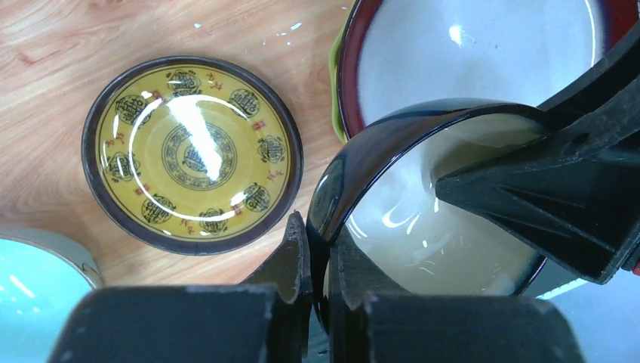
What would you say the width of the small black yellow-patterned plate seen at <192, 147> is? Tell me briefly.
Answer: Roughly 15.1 cm.
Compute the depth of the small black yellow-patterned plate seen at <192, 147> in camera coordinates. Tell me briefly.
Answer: That's 24.6 cm.
